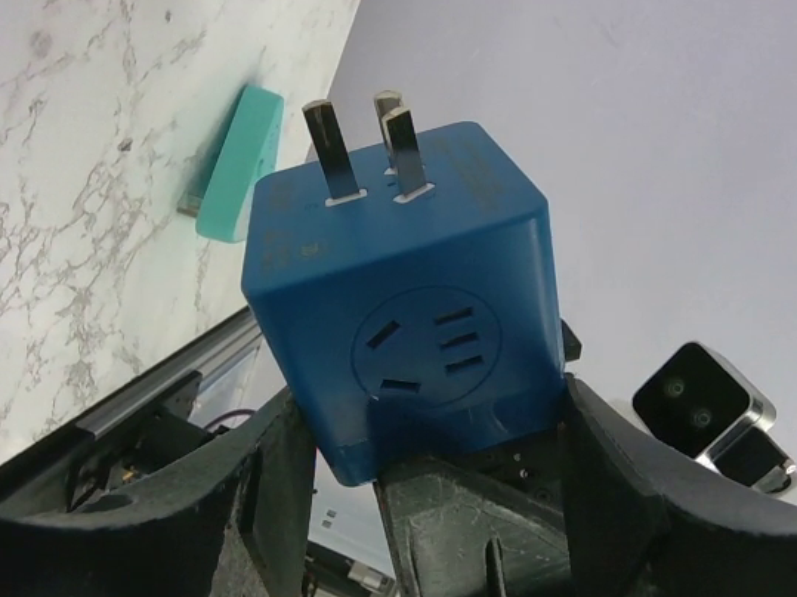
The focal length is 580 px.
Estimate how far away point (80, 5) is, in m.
0.286
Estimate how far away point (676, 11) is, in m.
0.677
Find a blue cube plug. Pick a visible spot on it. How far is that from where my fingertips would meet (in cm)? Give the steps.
Where the fingertips would meet: at (439, 386), depth ≈ 14.9 cm
Blue cube plug: at (399, 278), depth ≈ 10.6 cm
Ahead = object depth - fingertip depth = 10.6 - 14.9 = -4.3 cm
Right of the fingertips ≈ -0.7 cm
Down from the fingertips ≈ -2.5 cm
Straight-line distance = sqrt(ahead^2 + right^2 + down^2) = sqrt((-4.3)^2 + (-0.7)^2 + (-2.5)^2) = 5.0 cm
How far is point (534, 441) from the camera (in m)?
0.137
